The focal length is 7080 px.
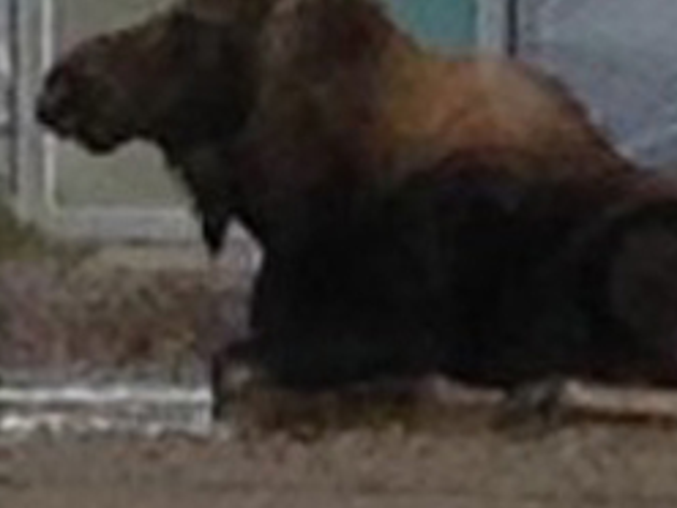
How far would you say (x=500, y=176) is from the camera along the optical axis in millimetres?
17043

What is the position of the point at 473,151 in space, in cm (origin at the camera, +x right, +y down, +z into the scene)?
(33, -25, 1720)

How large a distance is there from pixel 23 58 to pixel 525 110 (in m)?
12.0

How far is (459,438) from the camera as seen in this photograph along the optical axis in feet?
53.1

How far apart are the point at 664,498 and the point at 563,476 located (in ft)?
2.06

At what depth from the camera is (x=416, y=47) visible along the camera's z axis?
17808mm

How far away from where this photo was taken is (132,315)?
22446 mm

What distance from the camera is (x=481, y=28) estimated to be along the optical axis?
29280 millimetres

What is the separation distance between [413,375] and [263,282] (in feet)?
2.50

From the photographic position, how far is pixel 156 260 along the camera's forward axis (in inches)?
1088

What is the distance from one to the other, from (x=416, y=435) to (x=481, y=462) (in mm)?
1091

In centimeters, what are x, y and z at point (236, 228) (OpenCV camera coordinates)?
(-27, -7, 1863)

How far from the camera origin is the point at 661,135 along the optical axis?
1144 inches

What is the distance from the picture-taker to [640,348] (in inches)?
646

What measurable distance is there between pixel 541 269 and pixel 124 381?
354cm

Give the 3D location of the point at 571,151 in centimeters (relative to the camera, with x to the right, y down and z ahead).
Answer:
(57, -25, 1718)

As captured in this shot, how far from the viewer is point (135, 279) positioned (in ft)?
79.8
